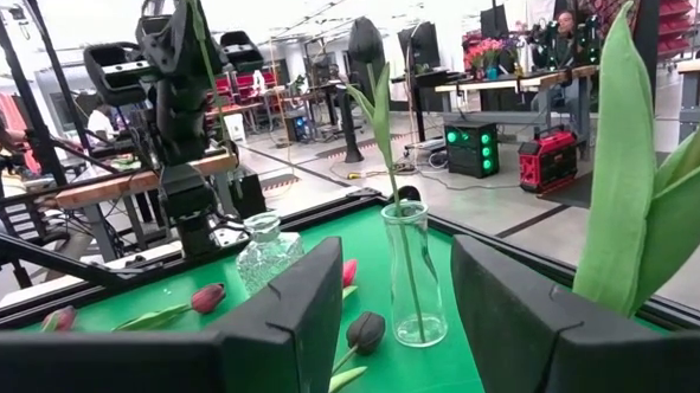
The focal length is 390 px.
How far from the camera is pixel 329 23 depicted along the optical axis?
550.8cm

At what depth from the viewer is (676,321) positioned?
0.347 meters

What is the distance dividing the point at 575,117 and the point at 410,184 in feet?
4.928

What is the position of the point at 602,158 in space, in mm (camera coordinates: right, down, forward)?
(62, -9, 92)

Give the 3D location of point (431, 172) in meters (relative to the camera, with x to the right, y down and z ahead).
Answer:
(0.814, -0.243, 3.816)

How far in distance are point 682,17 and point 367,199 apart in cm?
553.8

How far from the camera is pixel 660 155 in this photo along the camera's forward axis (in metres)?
3.053

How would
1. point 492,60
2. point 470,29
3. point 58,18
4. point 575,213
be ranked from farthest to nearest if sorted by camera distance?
point 470,29
point 58,18
point 492,60
point 575,213

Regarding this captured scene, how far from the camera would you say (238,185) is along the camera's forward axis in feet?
7.824

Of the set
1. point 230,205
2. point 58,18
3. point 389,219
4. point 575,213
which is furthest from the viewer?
point 58,18

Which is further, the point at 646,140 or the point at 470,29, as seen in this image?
the point at 470,29

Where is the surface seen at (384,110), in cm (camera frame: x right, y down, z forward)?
(3.4, -8.6, 38.1)

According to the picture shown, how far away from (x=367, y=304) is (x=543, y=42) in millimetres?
3497

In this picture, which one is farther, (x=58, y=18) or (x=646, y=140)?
(x=58, y=18)

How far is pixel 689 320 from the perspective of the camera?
0.342m

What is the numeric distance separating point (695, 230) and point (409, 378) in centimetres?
31.5

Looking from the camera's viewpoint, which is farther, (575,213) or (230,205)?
(575,213)

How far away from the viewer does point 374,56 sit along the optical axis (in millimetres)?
397

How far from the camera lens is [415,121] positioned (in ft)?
14.452

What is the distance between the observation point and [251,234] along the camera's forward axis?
466 mm

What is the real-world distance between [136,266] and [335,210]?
0.378 meters

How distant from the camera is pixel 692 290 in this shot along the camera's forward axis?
1.596m

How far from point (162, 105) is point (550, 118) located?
10.410ft
